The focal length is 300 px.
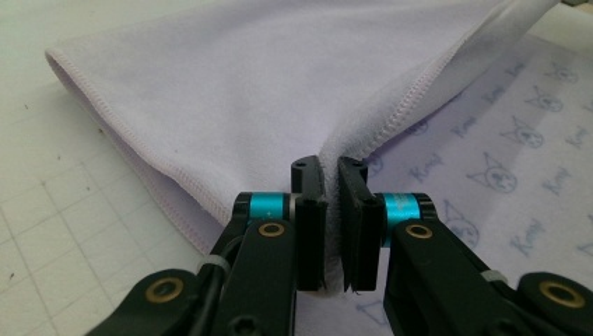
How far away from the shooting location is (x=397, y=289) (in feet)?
0.235

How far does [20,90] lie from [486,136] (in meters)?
0.316

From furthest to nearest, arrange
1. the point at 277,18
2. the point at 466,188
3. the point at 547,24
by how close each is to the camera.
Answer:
the point at 547,24 > the point at 277,18 > the point at 466,188

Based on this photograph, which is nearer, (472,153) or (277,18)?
(472,153)

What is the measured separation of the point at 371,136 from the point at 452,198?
0.064 metres

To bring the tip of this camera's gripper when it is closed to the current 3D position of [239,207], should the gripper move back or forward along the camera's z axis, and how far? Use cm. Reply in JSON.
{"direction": "back", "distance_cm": 2.7}

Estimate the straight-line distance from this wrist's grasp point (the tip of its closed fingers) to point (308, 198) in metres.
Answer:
0.030

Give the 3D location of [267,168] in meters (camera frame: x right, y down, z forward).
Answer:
(-0.014, 0.001, 0.158)

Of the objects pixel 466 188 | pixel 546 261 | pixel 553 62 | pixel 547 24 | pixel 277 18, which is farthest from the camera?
pixel 547 24

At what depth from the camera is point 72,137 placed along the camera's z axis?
179mm

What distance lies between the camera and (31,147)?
0.173 metres

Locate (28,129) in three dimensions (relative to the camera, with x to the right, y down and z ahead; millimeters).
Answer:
(-161, -23, 181)

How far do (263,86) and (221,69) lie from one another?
0.033 metres

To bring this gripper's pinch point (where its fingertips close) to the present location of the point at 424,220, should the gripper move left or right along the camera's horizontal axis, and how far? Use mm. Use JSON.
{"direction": "right", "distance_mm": 22}

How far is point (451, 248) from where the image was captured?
0.065m

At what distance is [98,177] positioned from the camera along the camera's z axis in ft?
0.535

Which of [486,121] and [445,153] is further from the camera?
[486,121]

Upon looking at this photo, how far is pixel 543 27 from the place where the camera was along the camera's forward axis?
33.8 centimetres

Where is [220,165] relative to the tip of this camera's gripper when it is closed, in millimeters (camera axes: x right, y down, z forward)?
(-49, -7, 44)

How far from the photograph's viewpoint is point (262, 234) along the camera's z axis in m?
0.070

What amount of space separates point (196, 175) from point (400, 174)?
11.7 centimetres

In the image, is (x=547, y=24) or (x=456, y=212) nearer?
(x=456, y=212)

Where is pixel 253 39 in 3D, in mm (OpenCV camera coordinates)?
(-31, -94, 225)

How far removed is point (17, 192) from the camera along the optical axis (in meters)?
0.154

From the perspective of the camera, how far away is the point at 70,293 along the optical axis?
126mm

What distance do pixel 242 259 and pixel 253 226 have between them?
0.012m

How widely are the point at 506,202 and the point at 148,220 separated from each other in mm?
193
